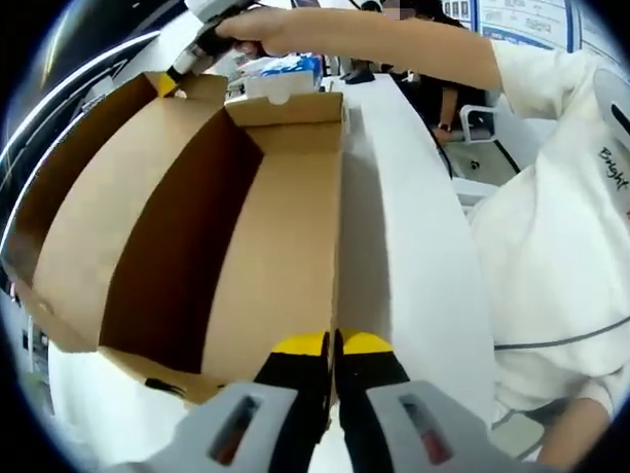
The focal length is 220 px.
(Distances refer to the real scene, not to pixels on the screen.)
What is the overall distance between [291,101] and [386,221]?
182 mm

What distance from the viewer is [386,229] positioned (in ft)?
0.66

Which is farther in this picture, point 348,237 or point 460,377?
point 348,237

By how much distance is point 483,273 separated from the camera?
176 mm

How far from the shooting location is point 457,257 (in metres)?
0.17

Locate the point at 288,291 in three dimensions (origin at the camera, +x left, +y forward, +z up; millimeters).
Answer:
(24, 183, -48)

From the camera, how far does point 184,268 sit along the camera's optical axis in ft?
0.59

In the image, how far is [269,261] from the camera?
20.1cm

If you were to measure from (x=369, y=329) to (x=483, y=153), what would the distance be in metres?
2.01

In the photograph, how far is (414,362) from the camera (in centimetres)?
13.1

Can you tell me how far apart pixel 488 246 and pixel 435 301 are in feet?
0.35

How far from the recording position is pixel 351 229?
211mm

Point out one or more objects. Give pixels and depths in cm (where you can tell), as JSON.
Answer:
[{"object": "brown cardboard shoe box", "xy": [188, 244], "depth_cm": 18.7}, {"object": "long white table", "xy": [414, 244], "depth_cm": 18.8}, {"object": "blue-and-white packet", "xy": [286, 69]}]

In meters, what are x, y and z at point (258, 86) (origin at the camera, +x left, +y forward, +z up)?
(0.080, 0.236, 0.203)

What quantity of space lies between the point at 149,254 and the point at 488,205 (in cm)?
36.9

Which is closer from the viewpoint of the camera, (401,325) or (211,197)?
(401,325)

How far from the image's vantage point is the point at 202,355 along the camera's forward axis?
0.514 feet

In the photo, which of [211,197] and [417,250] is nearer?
[417,250]
